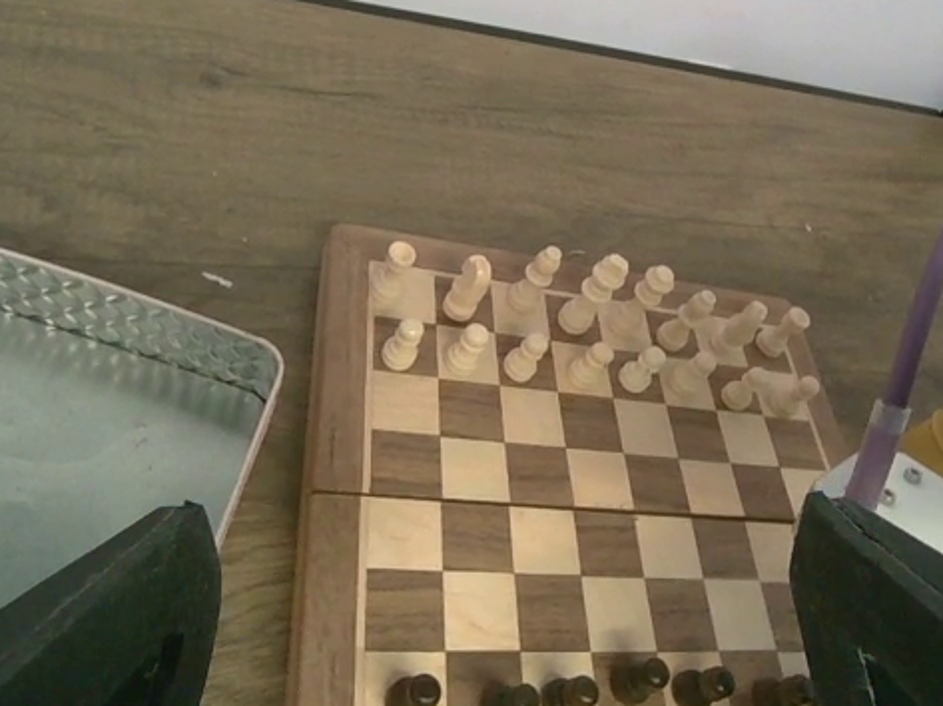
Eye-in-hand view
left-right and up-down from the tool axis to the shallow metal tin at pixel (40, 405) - Left: 188 millimetres, down: 113 millimetres.
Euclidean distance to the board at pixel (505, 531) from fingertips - 248 millimetres.
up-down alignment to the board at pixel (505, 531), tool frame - Down: 170 millimetres.
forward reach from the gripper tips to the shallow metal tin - 189 millimetres.
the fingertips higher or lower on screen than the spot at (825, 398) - Lower.
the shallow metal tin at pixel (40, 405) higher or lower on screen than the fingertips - Higher.
